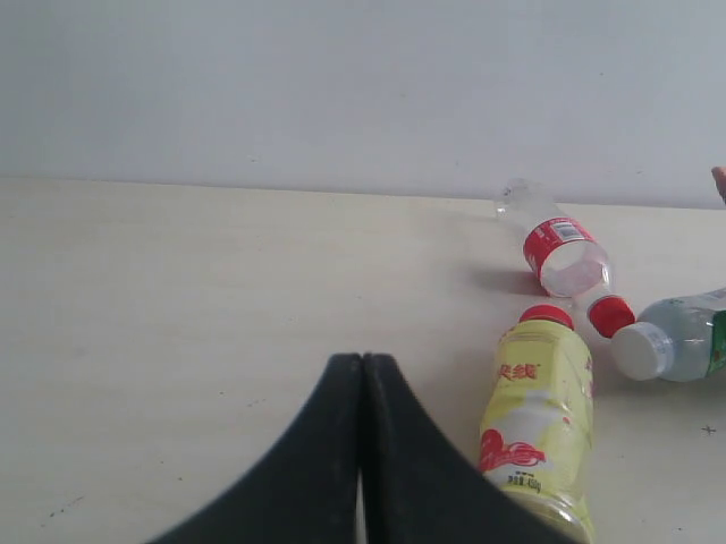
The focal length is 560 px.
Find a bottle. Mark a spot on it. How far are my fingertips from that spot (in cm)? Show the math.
Where the fingertips would meet: at (368, 395), depth ≈ 12.0 cm
Bottle: at (535, 430), depth ≈ 30.3 cm
Ahead = object depth - fingertip depth = 30.3 - 12.0 = 18.3 cm
Right of the fingertips ≈ 9.3 cm
Down from the fingertips ≈ 6.7 cm
Distance = sqrt(ahead^2 + right^2 + down^2) = sqrt(18.3^2 + 9.3^2 + 6.7^2) = 21.6 cm
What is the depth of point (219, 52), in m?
0.597
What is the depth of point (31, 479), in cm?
31.4
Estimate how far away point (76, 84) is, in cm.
59.7
